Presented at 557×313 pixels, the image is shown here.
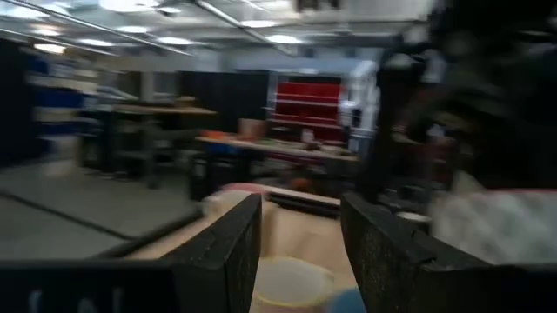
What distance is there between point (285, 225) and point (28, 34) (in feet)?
20.696

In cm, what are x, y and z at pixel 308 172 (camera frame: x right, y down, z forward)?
(29.3, 14.2, 293.6)

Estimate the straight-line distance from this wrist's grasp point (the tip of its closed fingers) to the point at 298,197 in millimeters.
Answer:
779

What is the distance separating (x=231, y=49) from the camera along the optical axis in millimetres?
5238

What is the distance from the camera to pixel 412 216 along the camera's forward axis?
2.700ft

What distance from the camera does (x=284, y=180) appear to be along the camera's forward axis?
9.096ft

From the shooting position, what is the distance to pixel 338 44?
198.75 inches

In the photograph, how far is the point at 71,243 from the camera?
7.005 feet

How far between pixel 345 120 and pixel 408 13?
8.487 feet

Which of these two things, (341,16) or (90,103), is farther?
(341,16)

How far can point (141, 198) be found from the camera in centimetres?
327.0

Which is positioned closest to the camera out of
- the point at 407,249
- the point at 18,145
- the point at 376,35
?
the point at 407,249

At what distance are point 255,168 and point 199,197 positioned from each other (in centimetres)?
77.1

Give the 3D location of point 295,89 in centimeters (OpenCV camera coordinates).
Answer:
(22.3, -102.9, 414.7)

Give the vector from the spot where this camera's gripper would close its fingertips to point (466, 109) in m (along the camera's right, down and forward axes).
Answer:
(0.108, -0.051, 0.068)

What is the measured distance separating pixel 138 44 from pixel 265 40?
234.1 centimetres

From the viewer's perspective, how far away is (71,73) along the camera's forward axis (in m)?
4.864

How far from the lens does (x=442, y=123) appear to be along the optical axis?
18.8 centimetres

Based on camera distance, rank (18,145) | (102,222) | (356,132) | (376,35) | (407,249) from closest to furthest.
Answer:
(407,249) < (102,222) < (356,132) < (18,145) < (376,35)

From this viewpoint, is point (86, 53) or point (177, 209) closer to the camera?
point (177, 209)

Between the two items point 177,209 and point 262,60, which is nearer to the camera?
point 177,209

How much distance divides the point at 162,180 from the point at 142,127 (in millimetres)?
796

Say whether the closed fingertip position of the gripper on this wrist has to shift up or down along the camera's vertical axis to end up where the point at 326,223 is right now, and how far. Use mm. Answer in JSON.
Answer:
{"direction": "down", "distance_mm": 151}

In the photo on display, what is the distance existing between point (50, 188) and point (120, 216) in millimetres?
1303

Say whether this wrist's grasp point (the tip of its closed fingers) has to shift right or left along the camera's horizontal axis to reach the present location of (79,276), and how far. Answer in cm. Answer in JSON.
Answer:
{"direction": "left", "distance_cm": 3.5}

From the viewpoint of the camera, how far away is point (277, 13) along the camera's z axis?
4573 mm

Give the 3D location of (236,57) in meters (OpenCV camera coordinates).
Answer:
(-0.824, -1.896, 5.264)
